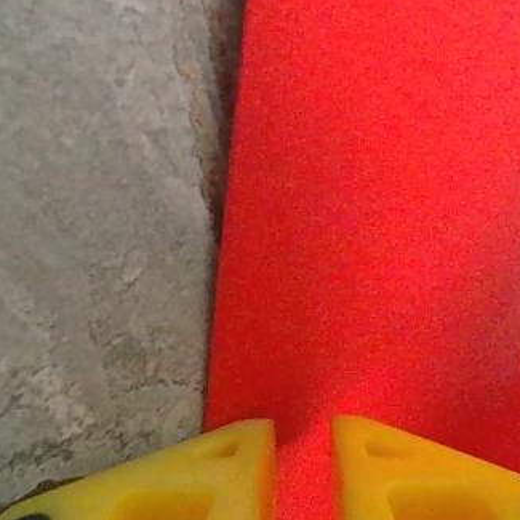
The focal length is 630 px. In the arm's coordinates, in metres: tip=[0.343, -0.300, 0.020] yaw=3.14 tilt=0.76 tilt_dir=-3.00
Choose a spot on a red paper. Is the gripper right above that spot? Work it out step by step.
Red paper: at (420, 82)
Where the gripper would land: (283, 441)
Offset right in the image ≈ 0.025 m
Offset up in the image ≈ 0.051 m
Image right, in the arm's axes = (cos(yaw), sin(yaw)) = (cos(3.14), sin(3.14)) = (-1.000, 0.002)
Image up, in the arm's axes = (-sin(yaw), cos(yaw)) = (-0.002, -1.000)
Move = offset right × image right + offset up × image up = 0.025 × (-1.000, 0.002) + 0.051 × (-0.002, -1.000) = (-0.025, -0.051) m
Goal = tip + move = (0.343, -0.300) + (-0.025, -0.051) = (0.318, -0.351) m
Distance to move = √((-0.025)² + (-0.051)²) = 0.057 m
Lined up (within 0.02 m)? 0.057 ≥ 0.02, so no
